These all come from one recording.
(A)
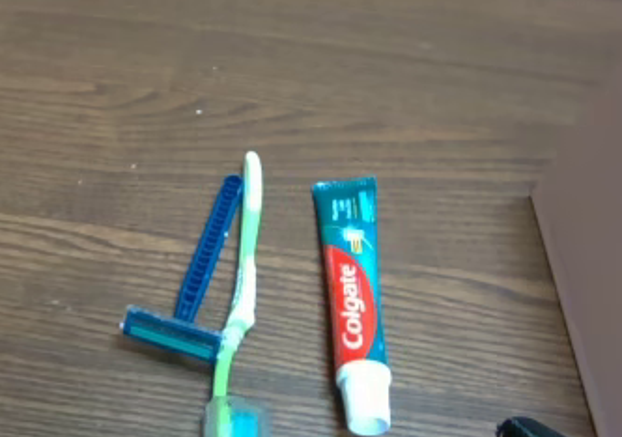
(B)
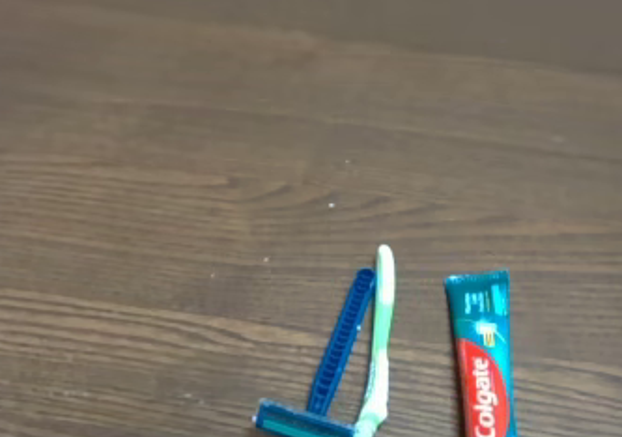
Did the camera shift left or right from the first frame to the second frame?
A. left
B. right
A
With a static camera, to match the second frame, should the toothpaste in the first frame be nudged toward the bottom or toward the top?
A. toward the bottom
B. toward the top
A
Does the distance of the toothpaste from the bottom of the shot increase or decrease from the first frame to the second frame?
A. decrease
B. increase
A
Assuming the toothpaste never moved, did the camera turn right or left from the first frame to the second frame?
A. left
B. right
A
